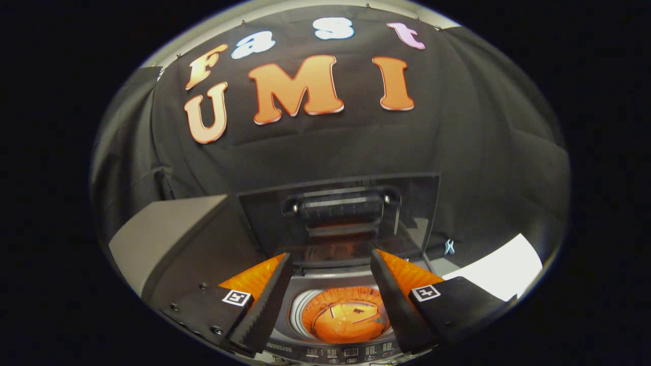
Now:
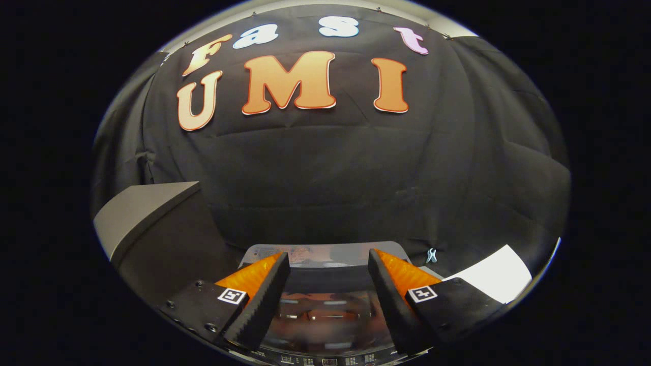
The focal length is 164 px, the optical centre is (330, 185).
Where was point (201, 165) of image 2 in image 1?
[220, 175]
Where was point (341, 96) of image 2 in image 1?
[347, 98]
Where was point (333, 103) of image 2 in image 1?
[342, 106]
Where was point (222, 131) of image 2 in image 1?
[236, 142]
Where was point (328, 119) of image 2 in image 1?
[339, 122]
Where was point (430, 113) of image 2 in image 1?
[435, 108]
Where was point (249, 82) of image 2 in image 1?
[256, 91]
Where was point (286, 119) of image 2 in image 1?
[298, 126]
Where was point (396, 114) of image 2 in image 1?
[403, 111]
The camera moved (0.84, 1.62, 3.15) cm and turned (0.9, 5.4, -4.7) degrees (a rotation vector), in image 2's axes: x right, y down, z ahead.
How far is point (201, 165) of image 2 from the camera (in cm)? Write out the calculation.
Same point in image 1: (220, 175)
Lens distortion: too large to triangulate
Depth by eye ≈ 61.4 cm
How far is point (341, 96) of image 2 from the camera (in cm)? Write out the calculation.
Same point in image 1: (347, 98)
Lens distortion: too large to triangulate
Depth by eye ≈ 56.0 cm
